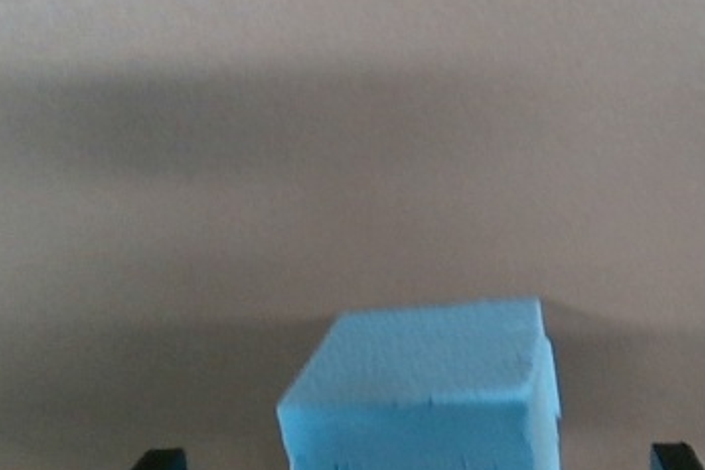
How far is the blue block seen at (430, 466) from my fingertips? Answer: The blue block seen at (430, 466) is 3 millimetres away.
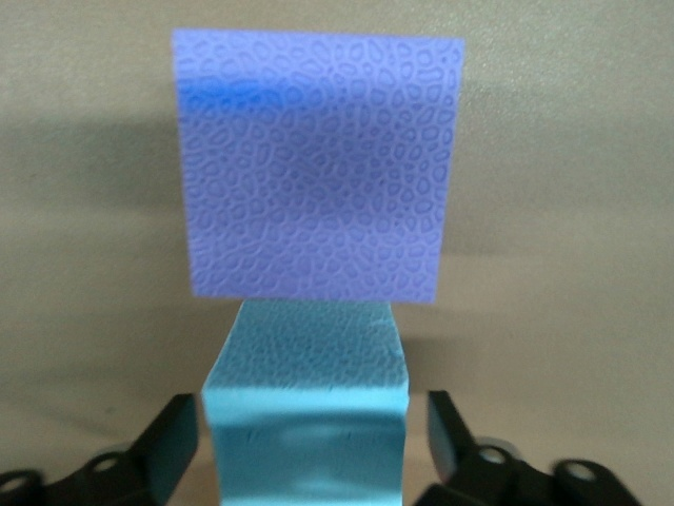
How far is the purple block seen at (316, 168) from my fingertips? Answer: The purple block seen at (316, 168) is 107 millimetres away.
